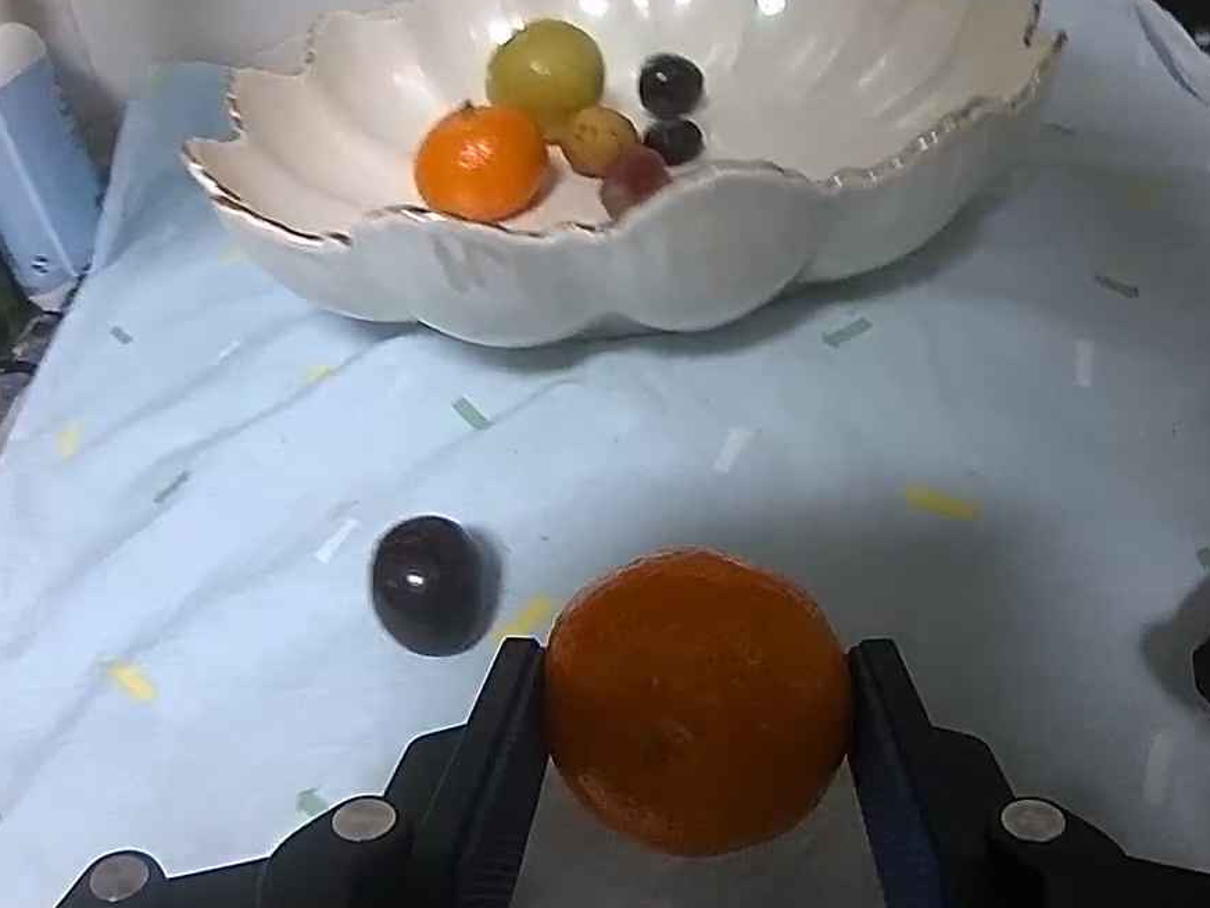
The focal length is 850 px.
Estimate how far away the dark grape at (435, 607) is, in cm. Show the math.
True size ≈ 2.9 cm
Endpoints: (435, 515), (435, 657)
Apparent size = 657 − 515 = 142 px
Distance = focal length × true size ÷ apparent size = 850 × 2.9 ÷ 142 = 17.4 cm
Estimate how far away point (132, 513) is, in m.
0.201
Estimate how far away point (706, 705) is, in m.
0.101
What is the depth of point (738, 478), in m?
0.194
